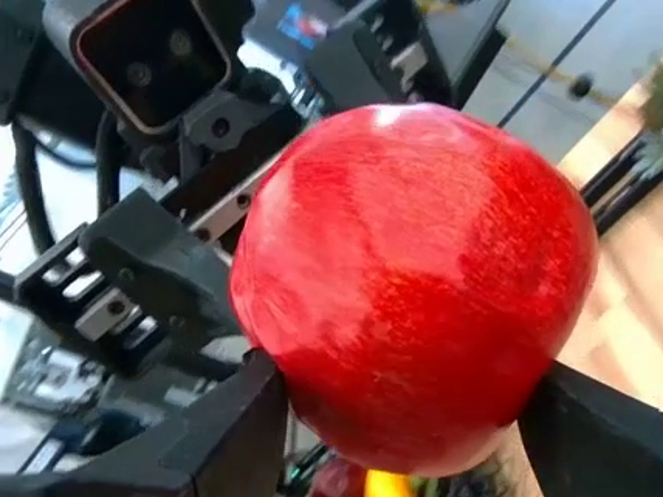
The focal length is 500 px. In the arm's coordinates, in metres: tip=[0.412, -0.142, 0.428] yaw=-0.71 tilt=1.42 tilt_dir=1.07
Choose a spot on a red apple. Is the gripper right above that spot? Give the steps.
Red apple: pixel (415, 262)
Spot straight below the gripper: (406, 368)
Error right in the image ≈ 0.025 m
Error up in the image ≈ -0.006 m (measured in the arm's xy plane; from this camera angle, the point appears above the landing spot)
Image right, in the arm's axes = (cos(yaw), sin(yaw)) = (cos(-0.71), sin(-0.71)) = (0.758, -0.652)
Image up, in the arm's axes = (-sin(yaw), cos(yaw)) = (0.652, 0.758)
Move = error right * image right + error up * image up = 0.025 * (0.758, -0.652) + (-0.006) * (0.652, 0.758) = (0.015, -0.021) m
Goal = tip + move = (0.412, -0.142) + (0.015, -0.021) = (0.427, -0.163) m
Length of the move = sqrt(0.015^2 + (-0.021)^2) = 0.026 m
Lined up (within 0.02 m)? 0.026 >= 0.02, so no
